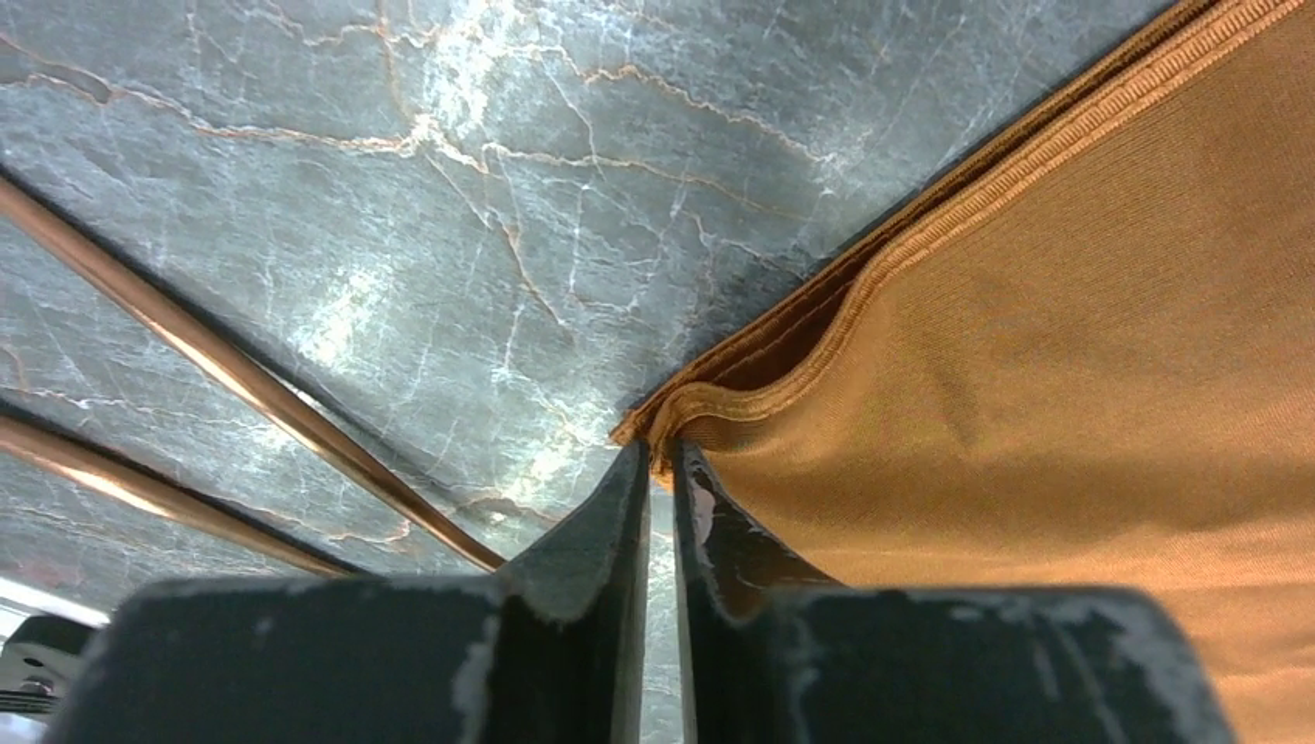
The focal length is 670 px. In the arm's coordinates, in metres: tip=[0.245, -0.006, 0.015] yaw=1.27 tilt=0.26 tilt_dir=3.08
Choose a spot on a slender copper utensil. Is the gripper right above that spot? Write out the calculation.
Slender copper utensil: at (112, 278)
Spot straight below the gripper: (660, 444)
Error right in the picture ≈ -0.109 m
Error up in the picture ≈ 0.042 m
Picture right, in the arm's axes = (cos(yaw), sin(yaw)) = (cos(1.27), sin(1.27)) = (0.296, 0.955)
Picture up, in the arm's axes = (-sin(yaw), cos(yaw)) = (-0.955, 0.296)
Move = error right × picture right + error up × picture up = -0.109 × (0.296, 0.955) + 0.042 × (-0.955, 0.296) = (-0.072, -0.092) m
Goal = tip + move = (0.245, -0.006) + (-0.072, -0.092) = (0.173, -0.098) m
Length of the move = √((-0.072)² + (-0.092)²) = 0.117 m
Lined up (within 0.02 m)? 0.117 ≥ 0.02, so no
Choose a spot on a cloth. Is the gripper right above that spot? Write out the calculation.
Cloth: at (1011, 411)
Spot straight below the gripper: (660, 444)
Error right in the picture ≈ 0.081 m
Error up in the picture ≈ 0.004 m
Picture right, in the arm's axes = (cos(yaw), sin(yaw)) = (cos(1.27), sin(1.27)) = (0.296, 0.955)
Picture up, in the arm's axes = (-sin(yaw), cos(yaw)) = (-0.955, 0.296)
Move = error right × picture right + error up × picture up = 0.081 × (0.296, 0.955) + 0.004 × (-0.955, 0.296) = (0.020, 0.079) m
Goal = tip + move = (0.245, -0.006) + (0.020, 0.079) = (0.265, 0.073) m
Length of the move = √(0.020² + 0.079²) = 0.081 m
Lined up (within 0.02 m)? 0.081 ≥ 0.02, so no
